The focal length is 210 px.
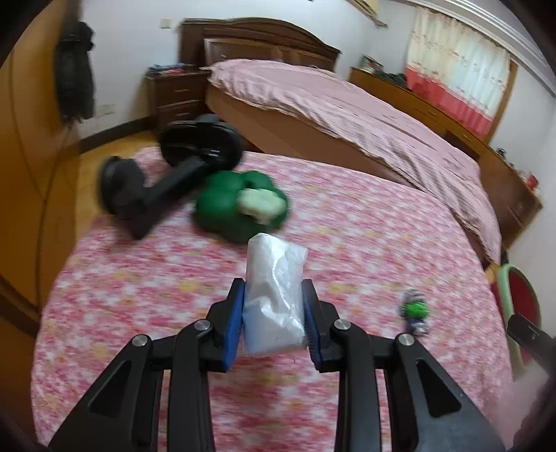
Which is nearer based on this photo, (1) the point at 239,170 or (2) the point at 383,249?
(2) the point at 383,249

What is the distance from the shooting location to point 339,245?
0.681 feet

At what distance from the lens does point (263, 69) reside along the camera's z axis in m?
1.29

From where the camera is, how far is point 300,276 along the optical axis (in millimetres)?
112

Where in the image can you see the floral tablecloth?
(348, 226)

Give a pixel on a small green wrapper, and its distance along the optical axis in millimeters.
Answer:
(416,311), 154 millimeters

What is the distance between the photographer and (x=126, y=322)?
11.7 centimetres

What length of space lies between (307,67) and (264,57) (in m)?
0.49

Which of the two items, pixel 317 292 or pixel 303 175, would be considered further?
pixel 303 175

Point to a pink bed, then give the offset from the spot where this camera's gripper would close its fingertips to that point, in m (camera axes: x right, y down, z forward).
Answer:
(348, 115), offset (0.334, -0.563, 0.713)

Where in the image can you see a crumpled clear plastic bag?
(275, 289)

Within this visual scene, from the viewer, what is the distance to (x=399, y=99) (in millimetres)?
2189

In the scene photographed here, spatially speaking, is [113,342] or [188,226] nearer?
[113,342]

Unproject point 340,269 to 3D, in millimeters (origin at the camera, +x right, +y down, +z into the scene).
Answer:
(59, 36, 187)

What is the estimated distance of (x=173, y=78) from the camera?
41.19 inches

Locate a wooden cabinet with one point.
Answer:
[28, 139]

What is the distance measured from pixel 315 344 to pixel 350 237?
0.16 metres

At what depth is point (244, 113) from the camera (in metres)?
1.10

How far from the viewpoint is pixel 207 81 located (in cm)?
120.7

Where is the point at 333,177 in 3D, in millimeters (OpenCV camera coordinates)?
(83, -75, 291)

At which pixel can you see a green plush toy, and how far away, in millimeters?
(240, 205), 172 millimeters

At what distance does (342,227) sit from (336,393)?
0.17 metres

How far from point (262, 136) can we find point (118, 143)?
1203mm
